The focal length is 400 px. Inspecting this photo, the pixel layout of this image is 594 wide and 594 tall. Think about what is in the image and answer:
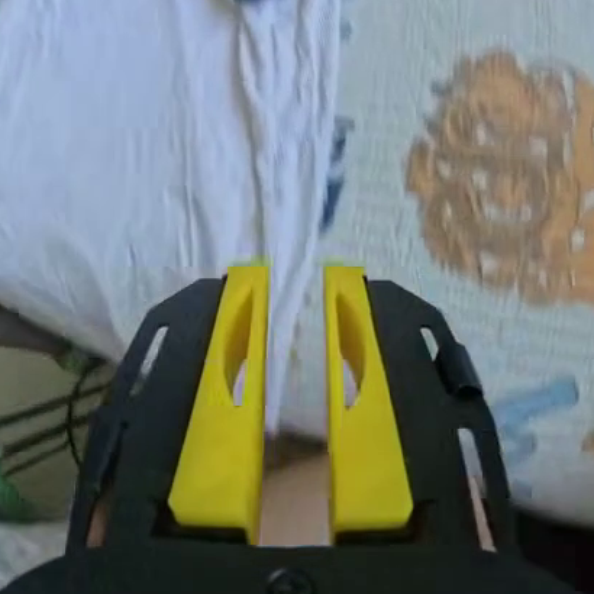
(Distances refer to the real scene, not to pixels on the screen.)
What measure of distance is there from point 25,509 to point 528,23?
57.0 cm

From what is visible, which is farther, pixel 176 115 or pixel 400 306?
pixel 176 115

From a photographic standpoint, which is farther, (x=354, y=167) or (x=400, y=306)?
(x=354, y=167)

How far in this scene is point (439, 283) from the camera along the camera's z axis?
0.719 ft

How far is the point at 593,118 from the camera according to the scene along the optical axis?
201 mm

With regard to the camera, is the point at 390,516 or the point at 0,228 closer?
the point at 390,516

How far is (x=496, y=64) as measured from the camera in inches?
8.38

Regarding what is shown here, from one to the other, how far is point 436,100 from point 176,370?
8.76 inches

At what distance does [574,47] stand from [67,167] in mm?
375

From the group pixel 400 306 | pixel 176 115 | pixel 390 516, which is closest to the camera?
pixel 390 516

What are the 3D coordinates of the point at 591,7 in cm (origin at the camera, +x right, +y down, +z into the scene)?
(21.2, -20.4, 19.8)

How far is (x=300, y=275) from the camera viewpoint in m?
0.233

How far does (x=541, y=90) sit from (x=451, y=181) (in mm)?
90

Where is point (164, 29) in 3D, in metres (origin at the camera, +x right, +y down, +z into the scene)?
(-0.102, -0.201, 0.259)

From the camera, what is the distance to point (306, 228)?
0.235 meters

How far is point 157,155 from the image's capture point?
255 millimetres

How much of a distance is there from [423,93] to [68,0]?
1.089 ft

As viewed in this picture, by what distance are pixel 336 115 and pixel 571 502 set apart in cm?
30.4

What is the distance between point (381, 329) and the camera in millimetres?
93

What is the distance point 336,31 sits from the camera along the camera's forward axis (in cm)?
23.3

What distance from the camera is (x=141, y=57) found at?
0.859 ft

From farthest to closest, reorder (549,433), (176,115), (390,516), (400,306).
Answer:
(176,115) > (549,433) > (400,306) > (390,516)

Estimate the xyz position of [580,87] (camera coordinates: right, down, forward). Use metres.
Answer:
(0.183, -0.133, 0.202)
